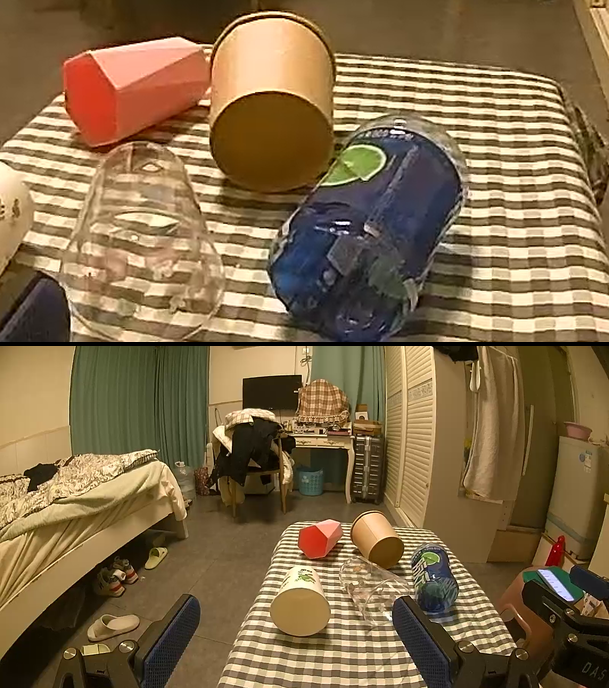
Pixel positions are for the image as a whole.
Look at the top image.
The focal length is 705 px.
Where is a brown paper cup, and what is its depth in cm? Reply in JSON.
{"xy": [274, 99], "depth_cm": 39.0}
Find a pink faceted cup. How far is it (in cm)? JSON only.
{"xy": [136, 88], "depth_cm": 44.1}
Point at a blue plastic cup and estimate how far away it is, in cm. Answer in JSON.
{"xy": [370, 228], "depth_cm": 28.9}
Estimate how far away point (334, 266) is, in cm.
28.8
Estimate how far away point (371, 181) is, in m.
0.31
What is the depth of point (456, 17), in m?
2.20
